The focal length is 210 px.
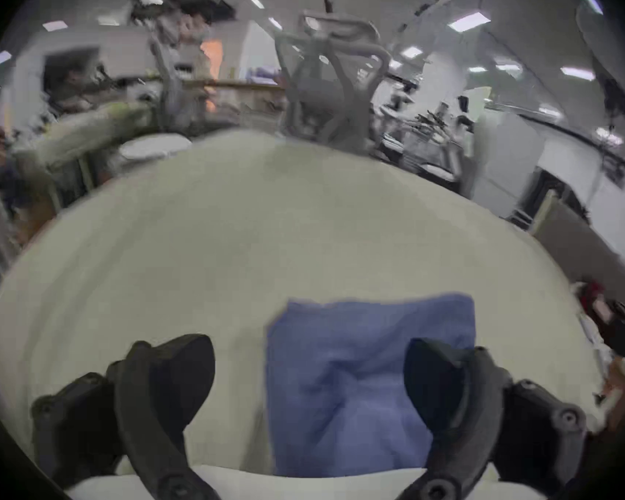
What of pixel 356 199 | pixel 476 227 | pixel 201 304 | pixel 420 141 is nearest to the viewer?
pixel 201 304

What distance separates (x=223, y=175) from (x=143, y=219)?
0.741 ft

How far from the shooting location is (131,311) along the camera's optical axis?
15.7cm

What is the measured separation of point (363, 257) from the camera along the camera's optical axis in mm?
310

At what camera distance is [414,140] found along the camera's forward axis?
3158 millimetres

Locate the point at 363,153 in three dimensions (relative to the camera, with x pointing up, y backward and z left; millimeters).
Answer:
(469, -931, -249)

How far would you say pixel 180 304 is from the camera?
184mm

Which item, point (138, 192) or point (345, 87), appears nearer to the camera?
point (138, 192)

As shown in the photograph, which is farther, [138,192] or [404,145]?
[404,145]

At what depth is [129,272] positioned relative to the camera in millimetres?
190

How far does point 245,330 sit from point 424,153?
4125 millimetres

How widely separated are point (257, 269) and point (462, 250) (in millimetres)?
444

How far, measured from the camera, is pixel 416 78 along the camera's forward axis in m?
4.453

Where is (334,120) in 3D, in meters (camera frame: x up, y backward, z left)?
(0.560, -0.793, -0.096)

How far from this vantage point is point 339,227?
36.1 centimetres

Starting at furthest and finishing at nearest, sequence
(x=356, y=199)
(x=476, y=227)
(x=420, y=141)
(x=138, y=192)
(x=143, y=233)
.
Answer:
1. (x=420, y=141)
2. (x=476, y=227)
3. (x=356, y=199)
4. (x=138, y=192)
5. (x=143, y=233)

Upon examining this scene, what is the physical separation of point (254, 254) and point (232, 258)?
0.097ft

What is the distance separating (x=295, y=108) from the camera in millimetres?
811

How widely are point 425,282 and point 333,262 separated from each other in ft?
0.492

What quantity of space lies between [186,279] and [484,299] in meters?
0.460

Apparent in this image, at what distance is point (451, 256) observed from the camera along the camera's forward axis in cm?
37.0

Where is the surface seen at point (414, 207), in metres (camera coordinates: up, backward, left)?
(0.115, -0.526, -0.283)

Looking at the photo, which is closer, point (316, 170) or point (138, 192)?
point (138, 192)
